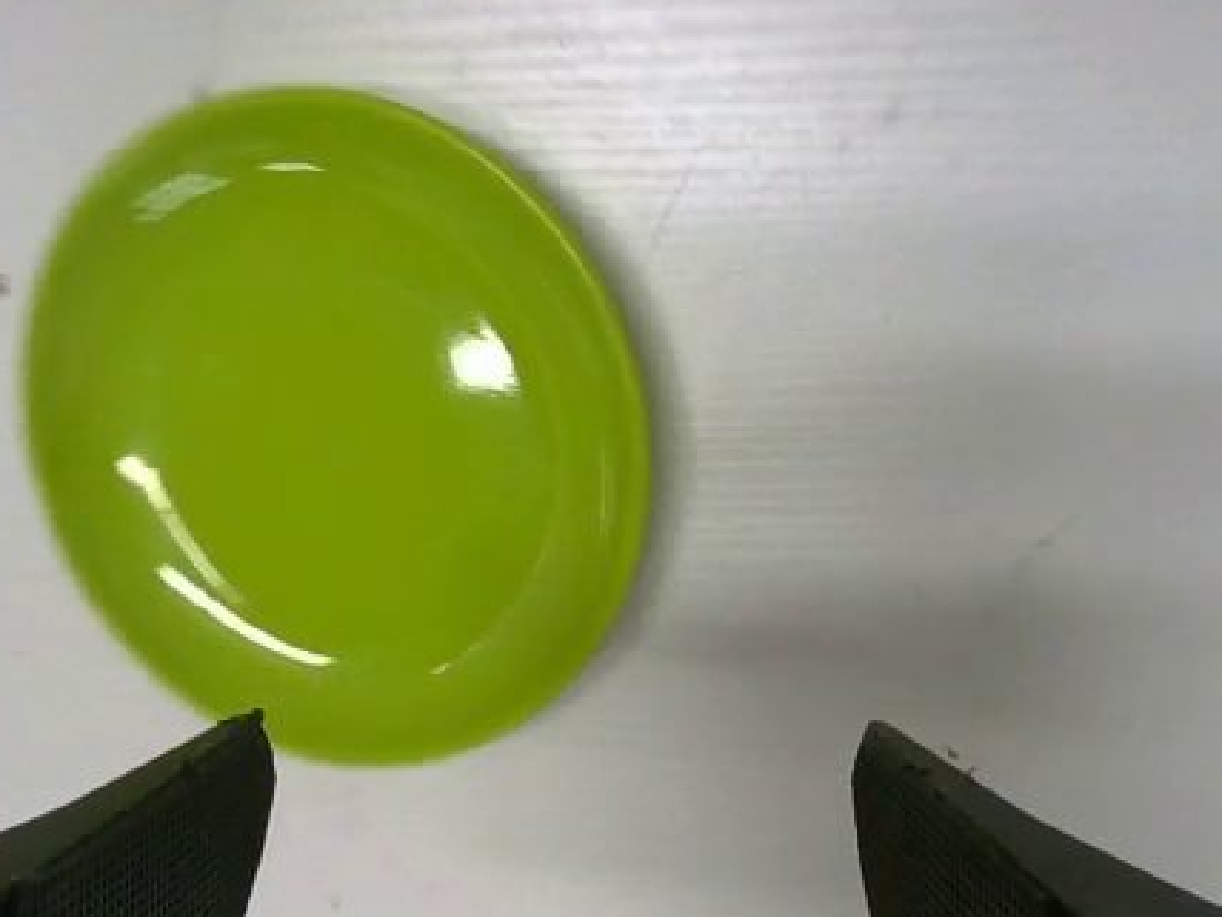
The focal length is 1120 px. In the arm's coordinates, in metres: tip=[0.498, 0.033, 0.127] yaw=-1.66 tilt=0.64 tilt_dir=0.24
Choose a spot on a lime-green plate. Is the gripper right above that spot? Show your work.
Lime-green plate: at (341, 432)
Spot straight below the gripper: (694, 560)
Gap right in the picture ≈ -0.082 m
Gap up in the picture ≈ 0.027 m
Picture right, in the arm's axes = (cos(yaw), sin(yaw)) = (cos(-1.66), sin(-1.66)) = (-0.089, -0.996)
Picture up, in the arm's axes = (-sin(yaw), cos(yaw)) = (0.996, -0.089)
Move = gap right · picture right + gap up · picture up = -0.082 · (-0.089, -0.996) + 0.027 · (0.996, -0.089) = (0.034, 0.079) m
Goal = tip + move = (0.498, 0.033) + (0.034, 0.079) = (0.532, 0.112) m
Distance to move = √(0.034² + 0.079²) = 0.086 m
Lined up (within 0.02 m)? 0.086 ≥ 0.02, so no
